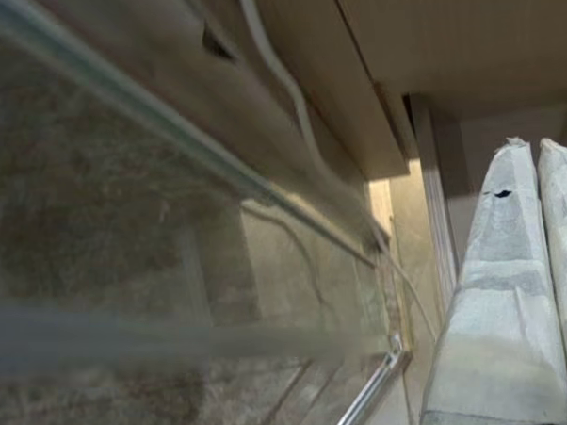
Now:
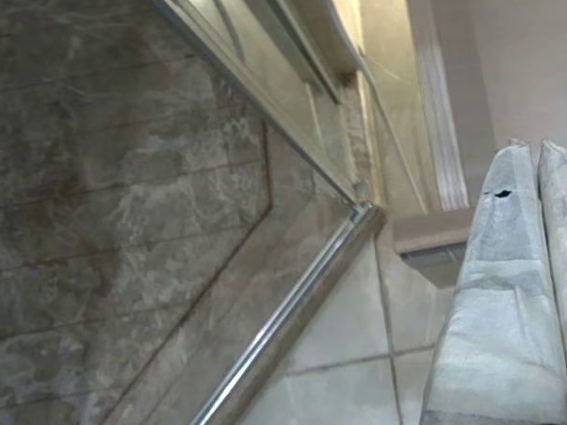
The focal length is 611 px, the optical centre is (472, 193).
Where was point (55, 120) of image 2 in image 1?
[150, 273]
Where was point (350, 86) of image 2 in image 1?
[383, 252]
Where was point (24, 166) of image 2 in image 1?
[127, 311]
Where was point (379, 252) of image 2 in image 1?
[406, 384]
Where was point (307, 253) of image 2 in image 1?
[352, 389]
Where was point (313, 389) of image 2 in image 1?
out of view
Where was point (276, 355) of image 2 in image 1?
out of view
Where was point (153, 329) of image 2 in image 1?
out of view
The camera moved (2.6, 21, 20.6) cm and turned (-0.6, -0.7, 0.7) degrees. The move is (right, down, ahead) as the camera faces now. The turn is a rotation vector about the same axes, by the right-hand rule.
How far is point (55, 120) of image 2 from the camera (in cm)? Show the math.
Same point in image 1: (150, 273)
Lens distortion: small
Corrected for the turn = (150, 273) rotated by (0.6, 0.7, -0.7) degrees = (161, 270)
Parallax in y = 270 - 120 = 150 px
Pixels from centre = 270 - 193 = 77 px
Depth = (focal length × move down - pixels from centre × move ahead) / parallax = (611 × 21 - 77 × 20.6) / 150 = (12831 - 1586.2) / 150 = 11244.8 / 150 = 75.0 cm
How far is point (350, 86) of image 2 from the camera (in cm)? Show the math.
Same point in image 1: (383, 252)
Lens distortion: small
Corrected for the turn = (383, 252) rotated by (0.6, 0.7, -0.7) degrees = (391, 246)
Parallax in y = 246 - 86 = 160 px
Pixels from centre = 246 - 193 = 53 px
Depth = (focal length × move down - pixels from centre × move ahead) / parallax = (611 × 21 - 53 × 20.6) / 160 = (12831 - 1091.8) / 160 = 11739.2 / 160 = 73.4 cm
